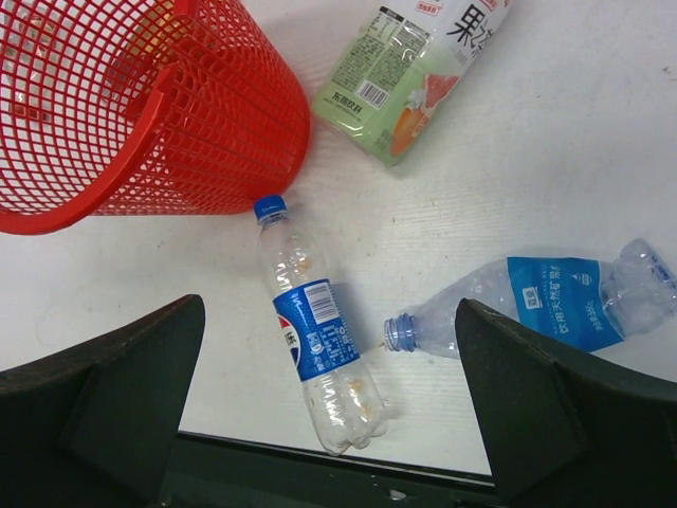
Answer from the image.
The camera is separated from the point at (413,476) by 37.5 cm.
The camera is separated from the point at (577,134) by 33.2 cm.
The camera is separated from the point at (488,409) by 11.8 cm.
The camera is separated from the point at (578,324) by 27.4 cm.
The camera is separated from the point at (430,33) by 30.5 cm.
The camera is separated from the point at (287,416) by 42.4 cm.
